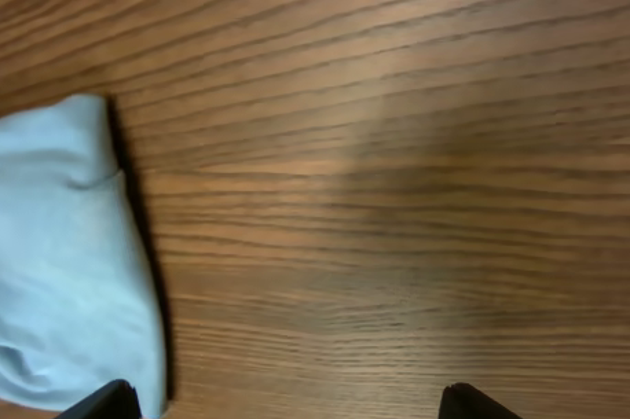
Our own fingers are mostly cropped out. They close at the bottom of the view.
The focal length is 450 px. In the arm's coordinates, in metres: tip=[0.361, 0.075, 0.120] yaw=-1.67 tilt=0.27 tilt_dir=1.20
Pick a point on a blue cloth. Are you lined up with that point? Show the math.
Blue cloth: pixel (6, 300)
Where the gripper would land: (359, 225)
Gap right in the image: about -0.209 m
Gap up in the image: about -0.062 m
Image right, in the arm's axes = (cos(yaw), sin(yaw)) = (cos(-1.67), sin(-1.67)) = (-0.099, -0.995)
Image up, in the arm's axes = (-sin(yaw), cos(yaw)) = (0.995, -0.099)
Move = gap right * image right + gap up * image up = -0.209 * (-0.099, -0.995) + (-0.062) * (0.995, -0.099) = (-0.041, 0.214) m
New position = tip + move = (0.361, 0.075) + (-0.041, 0.214) = (0.320, 0.289) m
Distance to move = sqrt((-0.041)^2 + 0.214^2) = 0.218 m
Lined up (within 0.02 m)? 0.218 >= 0.02, so no
